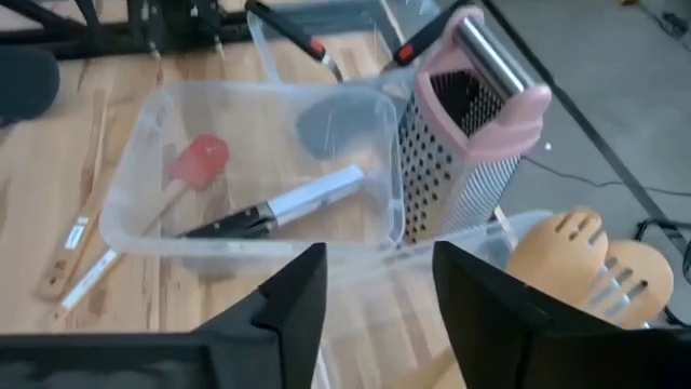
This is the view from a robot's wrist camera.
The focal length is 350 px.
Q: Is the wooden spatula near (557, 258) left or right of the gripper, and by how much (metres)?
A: Lining my fingers up with the wooden spatula near (557, 258) takes a sideways move of 0.160 m to the right.
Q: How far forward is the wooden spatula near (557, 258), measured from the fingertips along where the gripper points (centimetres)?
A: In the pointing direction, the distance still to close between the jaws and the wooden spatula near (557, 258) is 15.3 cm.
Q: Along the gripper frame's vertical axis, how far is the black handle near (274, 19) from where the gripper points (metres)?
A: The TCP, moving up or down in the end effector's frame to center on the black handle near (274, 19), needs to go 0.110 m up.
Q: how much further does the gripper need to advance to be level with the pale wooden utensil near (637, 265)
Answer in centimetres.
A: The forward distance from the fingertips along the approach axis to the pale wooden utensil near (637, 265) is 13.9 cm.
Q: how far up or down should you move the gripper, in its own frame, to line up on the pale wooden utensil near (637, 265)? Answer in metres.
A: The up/down move of the end effector in its own frame that lines it up with the pale wooden utensil near (637, 265) is 0.092 m down.
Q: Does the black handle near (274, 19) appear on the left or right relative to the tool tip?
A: Relative to the end effector, the black handle near (274, 19) falls on the left.
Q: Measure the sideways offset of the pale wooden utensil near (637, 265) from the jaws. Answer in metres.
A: The off-center distance of the pale wooden utensil near (637, 265) from the gripper centerline is 0.215 m to the right.
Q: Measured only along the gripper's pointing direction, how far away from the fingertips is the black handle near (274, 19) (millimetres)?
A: Moving straight along its axis, the tool tip reaches the level of the black handle near (274, 19) after 411 mm.
